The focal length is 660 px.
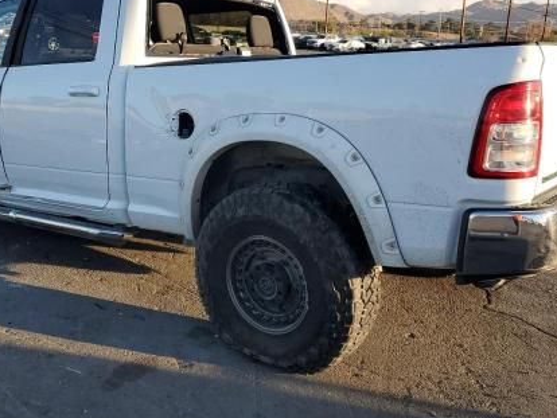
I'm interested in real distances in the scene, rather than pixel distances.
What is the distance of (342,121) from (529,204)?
85 cm

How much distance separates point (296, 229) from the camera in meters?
3.15

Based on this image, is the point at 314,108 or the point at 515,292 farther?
the point at 515,292

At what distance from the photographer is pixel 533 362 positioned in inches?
146

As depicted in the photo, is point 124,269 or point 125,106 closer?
point 125,106

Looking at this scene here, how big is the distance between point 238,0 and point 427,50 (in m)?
2.61

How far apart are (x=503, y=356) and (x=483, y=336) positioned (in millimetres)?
242

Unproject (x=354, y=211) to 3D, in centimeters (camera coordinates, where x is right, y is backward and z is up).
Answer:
(37, -326, -1)

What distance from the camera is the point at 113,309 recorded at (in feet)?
13.3

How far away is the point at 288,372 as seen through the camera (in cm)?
342

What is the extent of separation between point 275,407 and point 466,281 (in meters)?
1.04

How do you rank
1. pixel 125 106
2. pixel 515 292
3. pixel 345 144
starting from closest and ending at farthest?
pixel 345 144 < pixel 125 106 < pixel 515 292

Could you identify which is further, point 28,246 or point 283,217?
point 28,246

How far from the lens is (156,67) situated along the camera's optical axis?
3.67m

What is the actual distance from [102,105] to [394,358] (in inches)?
86.7

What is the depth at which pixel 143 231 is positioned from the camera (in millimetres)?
4097

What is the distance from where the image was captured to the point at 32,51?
4.43 meters

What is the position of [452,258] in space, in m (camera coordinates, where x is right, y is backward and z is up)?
(0.73, -2.90, -0.21)

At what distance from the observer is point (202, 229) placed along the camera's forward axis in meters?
3.48

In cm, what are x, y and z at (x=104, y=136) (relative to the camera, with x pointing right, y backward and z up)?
(-105, -391, 44)

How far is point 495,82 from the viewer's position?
267 centimetres

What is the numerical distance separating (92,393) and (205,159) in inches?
50.9

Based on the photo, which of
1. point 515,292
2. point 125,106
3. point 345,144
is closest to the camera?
point 345,144
